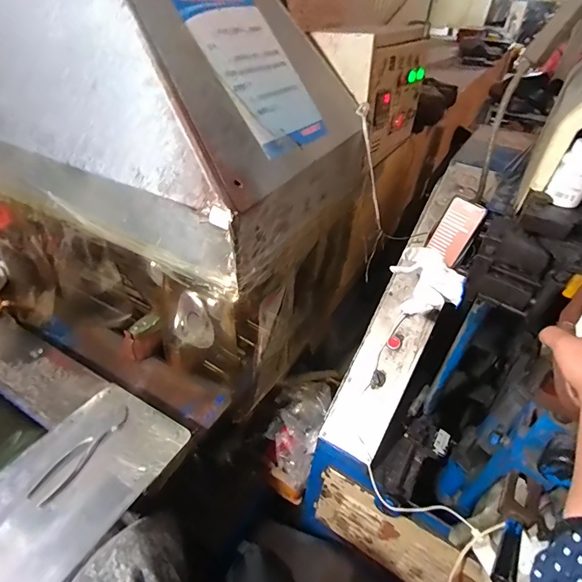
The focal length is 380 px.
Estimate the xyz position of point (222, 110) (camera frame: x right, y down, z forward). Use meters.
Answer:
(-0.103, -0.270, 0.570)

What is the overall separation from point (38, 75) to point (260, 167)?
41.2 centimetres

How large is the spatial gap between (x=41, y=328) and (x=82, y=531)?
593mm

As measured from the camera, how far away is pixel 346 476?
884 mm

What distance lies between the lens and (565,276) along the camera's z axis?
56.7cm

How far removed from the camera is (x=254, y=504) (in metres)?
1.230

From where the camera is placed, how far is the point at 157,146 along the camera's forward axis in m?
0.553

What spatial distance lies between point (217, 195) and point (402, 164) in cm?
92.7

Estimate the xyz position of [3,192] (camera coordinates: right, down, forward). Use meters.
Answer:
(-0.630, -0.216, 0.835)

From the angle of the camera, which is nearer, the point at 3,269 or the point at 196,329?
the point at 196,329

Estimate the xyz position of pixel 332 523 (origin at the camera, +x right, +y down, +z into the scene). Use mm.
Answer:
(114, 644, 1054)

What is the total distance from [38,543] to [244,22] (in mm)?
899

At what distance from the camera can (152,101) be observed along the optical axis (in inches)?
20.87

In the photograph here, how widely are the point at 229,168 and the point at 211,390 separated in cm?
51.4

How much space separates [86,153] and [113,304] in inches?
17.59

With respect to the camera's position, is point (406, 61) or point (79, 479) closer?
point (79, 479)

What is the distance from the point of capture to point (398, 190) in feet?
4.518

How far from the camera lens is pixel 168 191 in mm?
560

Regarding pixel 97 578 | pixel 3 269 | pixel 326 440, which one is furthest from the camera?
pixel 3 269

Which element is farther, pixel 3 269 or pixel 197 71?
pixel 3 269

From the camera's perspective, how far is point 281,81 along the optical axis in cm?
67.1

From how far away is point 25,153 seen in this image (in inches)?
26.48

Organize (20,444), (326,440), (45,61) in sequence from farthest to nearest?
(326,440) > (20,444) > (45,61)
